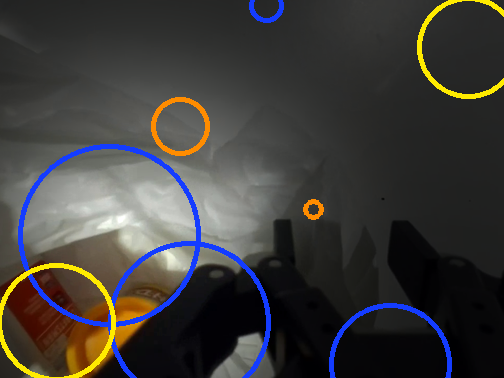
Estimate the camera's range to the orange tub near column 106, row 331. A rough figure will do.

8 in, roughly.

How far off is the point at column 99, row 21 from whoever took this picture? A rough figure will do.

Depth: 9 in.

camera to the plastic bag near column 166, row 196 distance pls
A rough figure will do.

Its depth is about 8 in.

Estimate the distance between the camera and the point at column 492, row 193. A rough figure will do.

10 in from the camera.

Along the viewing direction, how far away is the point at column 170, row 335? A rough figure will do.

About 4 in from the camera.

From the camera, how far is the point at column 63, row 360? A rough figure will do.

Roughly 8 in from the viewpoint.

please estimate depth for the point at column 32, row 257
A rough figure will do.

That's 8 in.

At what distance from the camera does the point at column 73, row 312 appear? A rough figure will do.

Looks like 9 in.

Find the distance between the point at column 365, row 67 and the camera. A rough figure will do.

Roughly 9 in.

